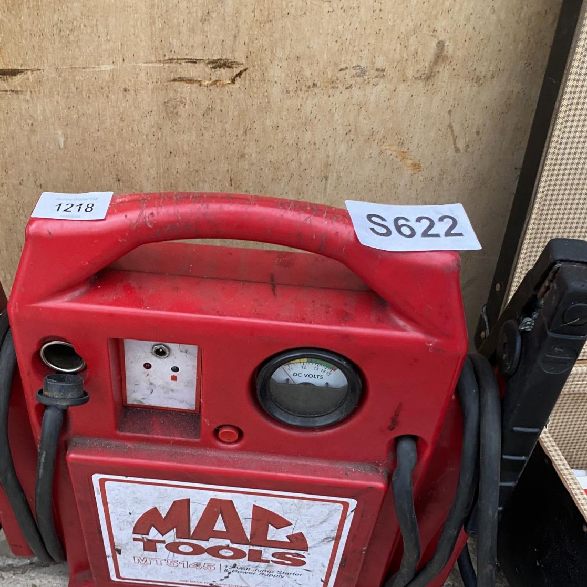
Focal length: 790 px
I need the actual distance from the s622 label at (x=412, y=227) to the red carry handle at (x=244, y=221), not the on-screen one. Report lengths in millimeters. A rough figure will do.
107 mm.
The s622 label at (x=412, y=227) is how far from the camera in millimeters? A rough figure will do.
499 mm.
So how long's the s622 label at (x=412, y=227) in millimeters? A rough figure will do.
78 mm.
Along its longest axis, how long is the red carry handle in millimeters? A rough figure will do.
271 mm.
